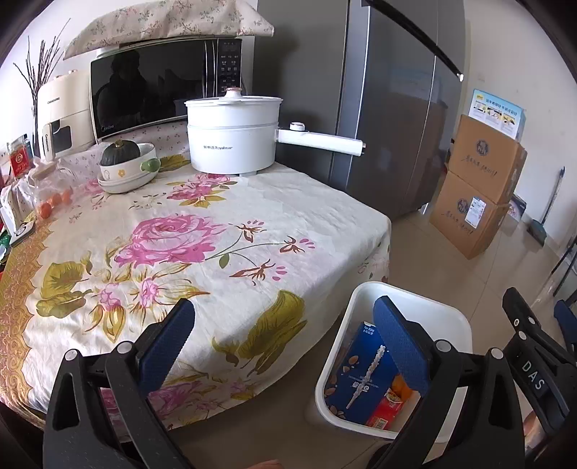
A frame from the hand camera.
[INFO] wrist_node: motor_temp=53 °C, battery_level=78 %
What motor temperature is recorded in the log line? 53 °C
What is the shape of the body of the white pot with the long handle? Round and cylindrical.
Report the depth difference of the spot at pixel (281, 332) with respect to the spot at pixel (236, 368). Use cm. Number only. 3.8
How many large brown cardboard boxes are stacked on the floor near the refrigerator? There are two large brown cardboard boxes.
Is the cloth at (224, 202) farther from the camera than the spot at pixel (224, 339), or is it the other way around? cloth at (224, 202)
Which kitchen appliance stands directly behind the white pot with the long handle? A black microwave oven.
